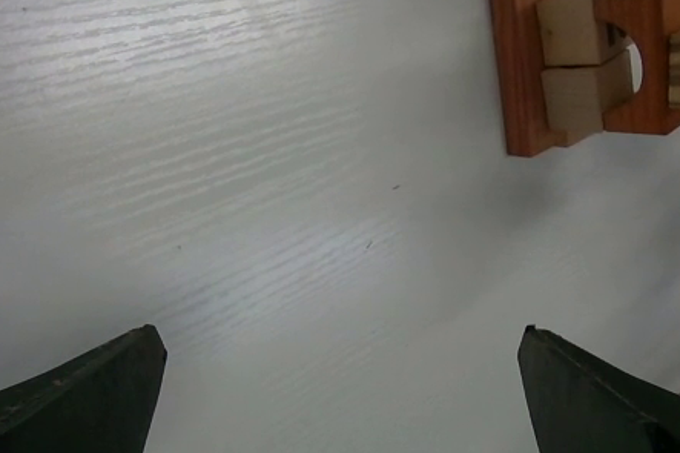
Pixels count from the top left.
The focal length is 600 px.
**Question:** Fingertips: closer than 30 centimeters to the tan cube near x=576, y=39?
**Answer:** Yep

